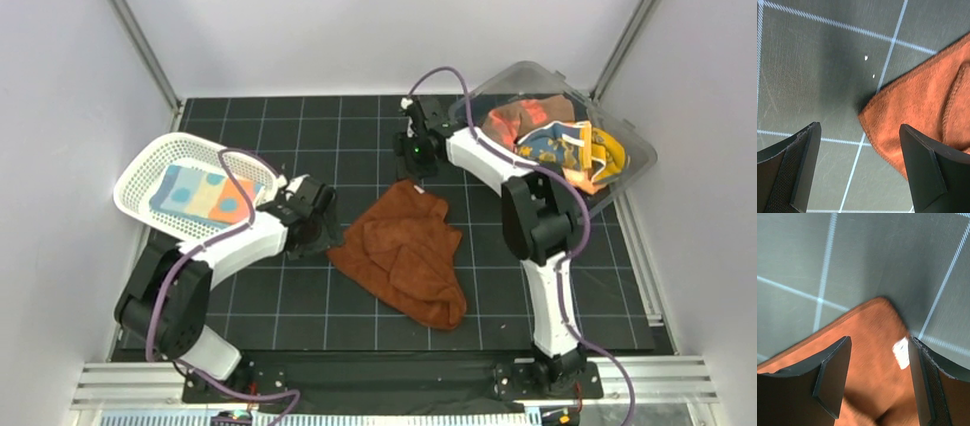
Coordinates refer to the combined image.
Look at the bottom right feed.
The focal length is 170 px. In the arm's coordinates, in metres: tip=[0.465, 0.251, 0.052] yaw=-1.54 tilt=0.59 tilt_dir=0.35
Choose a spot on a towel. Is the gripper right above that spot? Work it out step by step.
Towel: pixel (868, 337)
Spot straight below the gripper: (884, 328)
Offset right in the image ≈ -0.017 m
Offset up in the image ≈ -0.011 m
Image right, in the arm's axes = (cos(yaw), sin(yaw)) = (cos(-1.54), sin(-1.54)) = (0.031, -1.000)
Image up, in the arm's axes = (-sin(yaw), cos(yaw)) = (1.000, 0.031)
Move = offset right * image right + offset up * image up = -0.017 * (0.031, -1.000) + (-0.011) * (1.000, 0.031) = (-0.012, 0.017) m
New position = tip + move = (0.465, 0.251) + (-0.012, 0.017) = (0.453, 0.268) m
Distance to move = sqrt((-0.012)^2 + 0.017^2) = 0.021 m
Lined up (within 0.02 m)? 0.021 >= 0.02, so no
